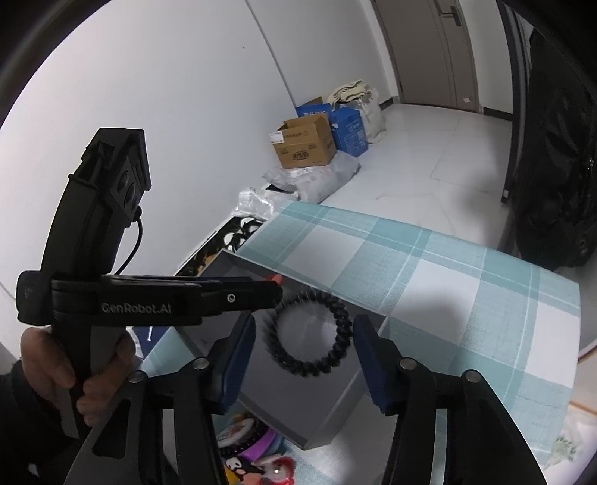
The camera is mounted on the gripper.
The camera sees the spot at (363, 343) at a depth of 9.5 cm.
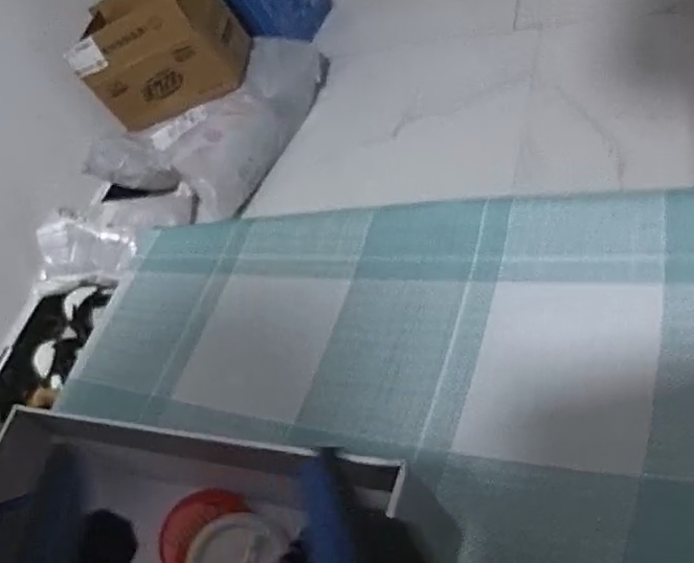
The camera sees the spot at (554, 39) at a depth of 100.2 cm.
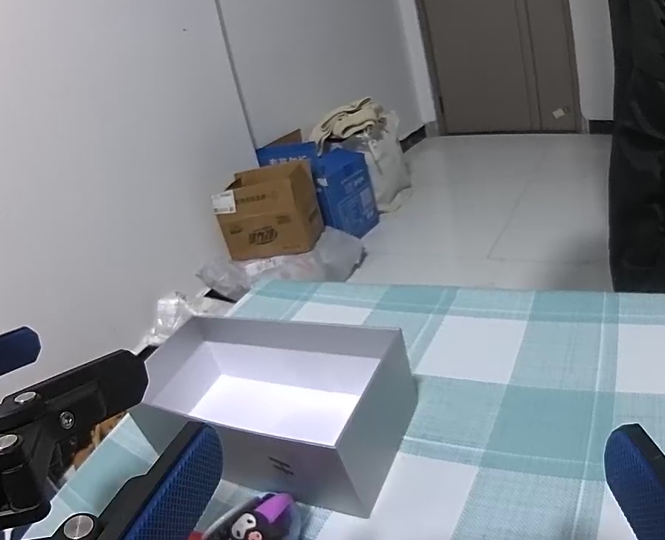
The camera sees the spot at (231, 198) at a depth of 126.3 cm.
